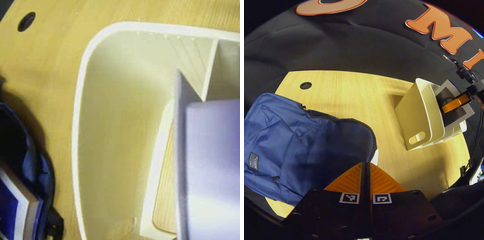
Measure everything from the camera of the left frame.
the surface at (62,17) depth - 18.5 inches
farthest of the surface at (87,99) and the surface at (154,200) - the surface at (154,200)
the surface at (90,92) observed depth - 7.9 inches
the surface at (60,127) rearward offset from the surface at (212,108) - 13.6 inches
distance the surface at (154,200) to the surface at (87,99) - 7.8 inches
